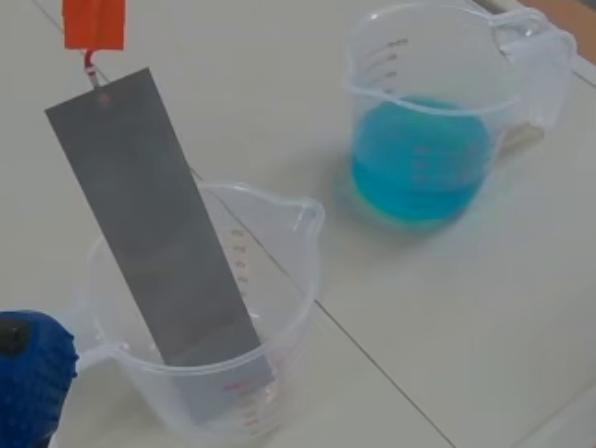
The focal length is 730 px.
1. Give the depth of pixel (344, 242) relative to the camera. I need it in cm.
About 40.1 centimeters.
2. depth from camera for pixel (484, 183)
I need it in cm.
About 43.5 centimeters.
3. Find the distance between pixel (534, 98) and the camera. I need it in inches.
About 18.1 inches.
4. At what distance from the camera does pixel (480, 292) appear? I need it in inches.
About 15.1 inches.
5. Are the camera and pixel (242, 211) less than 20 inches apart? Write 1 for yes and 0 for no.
1
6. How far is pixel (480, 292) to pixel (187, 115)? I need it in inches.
About 8.3 inches.
